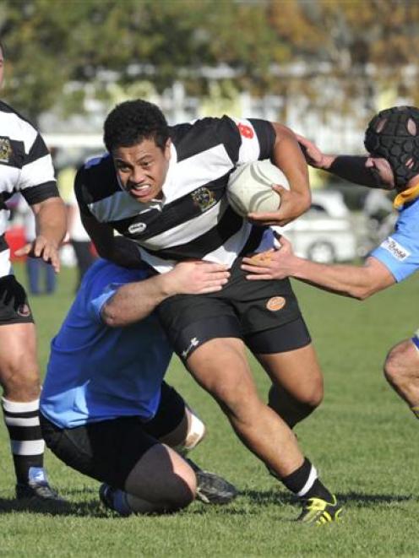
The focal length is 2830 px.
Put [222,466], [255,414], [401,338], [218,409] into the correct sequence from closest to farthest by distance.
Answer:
[255,414], [222,466], [218,409], [401,338]

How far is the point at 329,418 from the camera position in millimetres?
23547

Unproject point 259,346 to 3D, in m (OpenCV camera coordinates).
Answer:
(0.25, 0.34, 14.16)

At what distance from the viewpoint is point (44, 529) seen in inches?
530

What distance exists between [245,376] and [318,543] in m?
1.05

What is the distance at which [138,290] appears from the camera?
44.3 feet

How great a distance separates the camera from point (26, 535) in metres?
13.2

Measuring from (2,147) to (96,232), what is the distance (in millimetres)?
1036

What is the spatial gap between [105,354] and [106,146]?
1.60m

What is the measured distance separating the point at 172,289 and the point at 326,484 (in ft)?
12.8

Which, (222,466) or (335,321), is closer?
(222,466)

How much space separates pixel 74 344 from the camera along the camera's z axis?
47.5 feet

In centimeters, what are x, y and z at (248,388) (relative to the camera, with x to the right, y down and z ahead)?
(18, 51, 1317)

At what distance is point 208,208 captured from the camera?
1374 centimetres

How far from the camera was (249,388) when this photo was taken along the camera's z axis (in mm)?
13180

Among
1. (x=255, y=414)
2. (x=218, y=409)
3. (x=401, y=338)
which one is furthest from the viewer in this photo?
(x=401, y=338)

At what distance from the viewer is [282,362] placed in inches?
555

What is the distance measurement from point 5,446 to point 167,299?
267 inches

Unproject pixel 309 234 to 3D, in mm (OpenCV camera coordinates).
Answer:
(2362, -1056, 66687)

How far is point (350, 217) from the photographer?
6981cm

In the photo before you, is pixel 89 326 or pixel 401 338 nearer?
pixel 89 326

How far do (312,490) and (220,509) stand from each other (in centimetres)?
145
